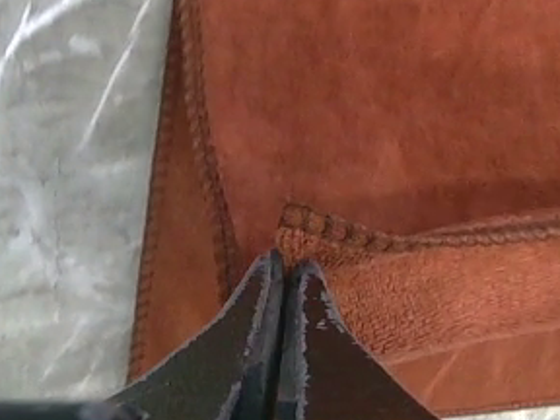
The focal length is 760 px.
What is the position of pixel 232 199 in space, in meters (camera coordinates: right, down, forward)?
(-0.015, -0.004, 0.254)

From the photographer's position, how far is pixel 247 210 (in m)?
0.257

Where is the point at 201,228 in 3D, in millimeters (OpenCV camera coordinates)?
(-26, 6, 253)

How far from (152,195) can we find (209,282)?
3.6 centimetres

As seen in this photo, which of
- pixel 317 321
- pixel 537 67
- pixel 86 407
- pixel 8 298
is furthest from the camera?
pixel 537 67

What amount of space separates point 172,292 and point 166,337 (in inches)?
0.65

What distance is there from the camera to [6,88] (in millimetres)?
215

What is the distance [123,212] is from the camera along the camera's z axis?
24.3cm

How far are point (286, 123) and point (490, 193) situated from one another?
0.298 feet

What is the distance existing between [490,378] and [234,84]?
190mm

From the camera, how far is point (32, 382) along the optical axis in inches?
9.82

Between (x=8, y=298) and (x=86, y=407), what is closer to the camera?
(x=86, y=407)

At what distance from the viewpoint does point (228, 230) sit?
256 mm

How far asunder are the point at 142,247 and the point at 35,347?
45 millimetres

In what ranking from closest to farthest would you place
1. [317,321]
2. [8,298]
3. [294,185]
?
[317,321] < [8,298] < [294,185]

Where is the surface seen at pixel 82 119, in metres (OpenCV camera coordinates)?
(-0.058, -0.027, 0.227)

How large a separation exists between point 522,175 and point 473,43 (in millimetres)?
57

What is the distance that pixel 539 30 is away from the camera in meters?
0.293

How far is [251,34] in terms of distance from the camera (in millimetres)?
242

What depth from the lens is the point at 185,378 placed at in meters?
0.089

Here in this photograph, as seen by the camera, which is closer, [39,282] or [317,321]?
[317,321]

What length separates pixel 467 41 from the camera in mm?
280
